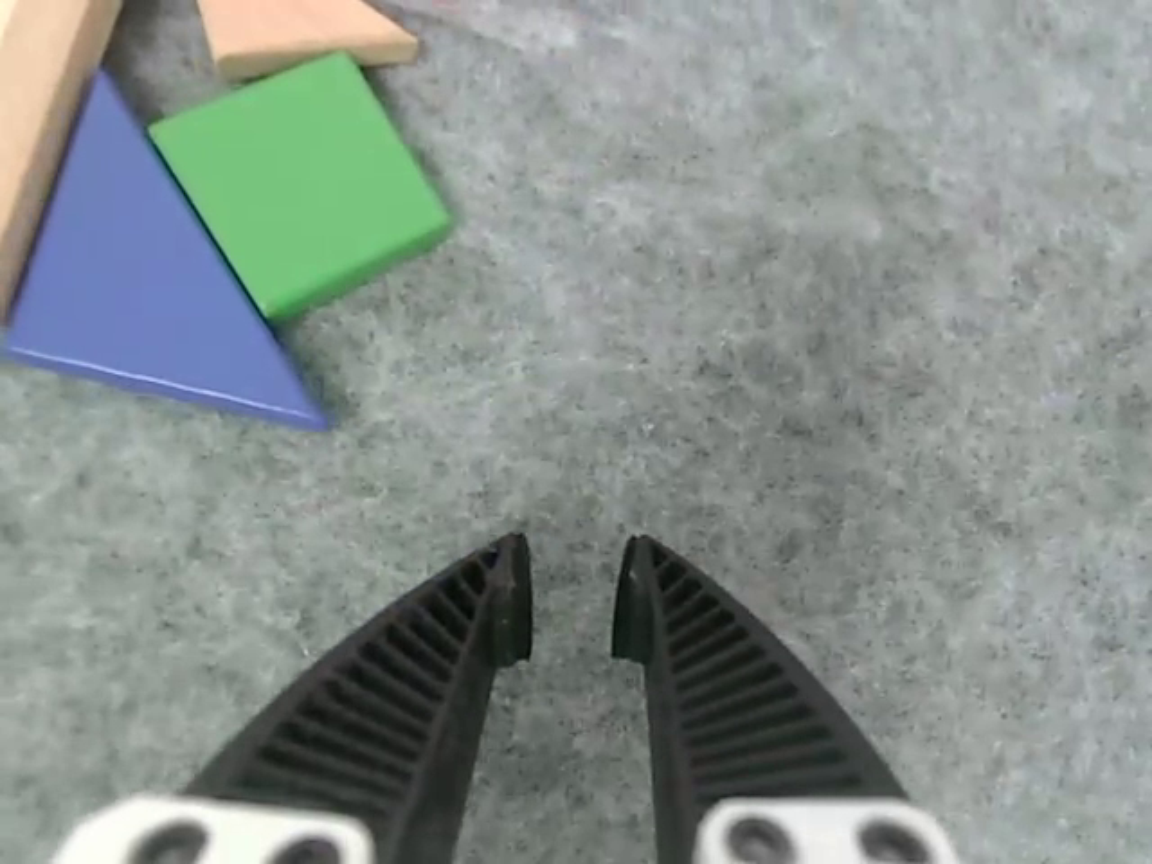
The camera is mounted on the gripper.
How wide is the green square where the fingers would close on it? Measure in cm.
3.5 cm
